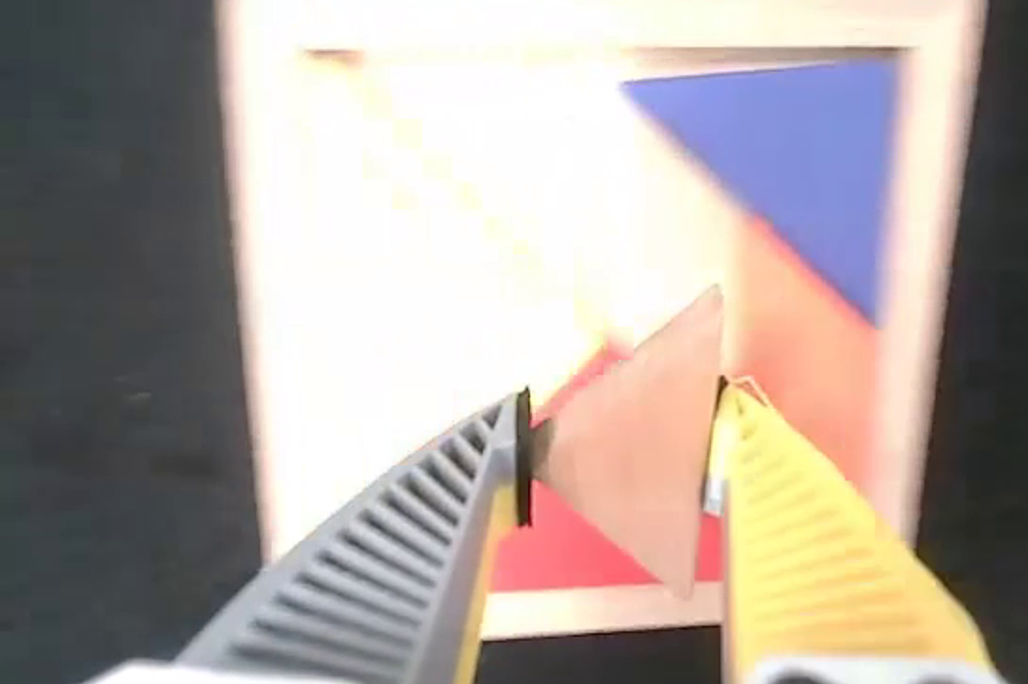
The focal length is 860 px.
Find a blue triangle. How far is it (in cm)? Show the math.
Pixel: (795, 138)
Edges: (745, 207), (879, 61)
Apparent span = √((879 − 745)² + (207 − 61)²) = 198 px
Physical span ≈ 3.3 cm
Distance from the camera = focal length × physical span ÷ apparent span = 860 × 3.3 ÷ 198 = 14.3 cm
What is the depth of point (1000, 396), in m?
0.166
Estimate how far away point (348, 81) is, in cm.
14.0
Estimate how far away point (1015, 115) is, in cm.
15.2
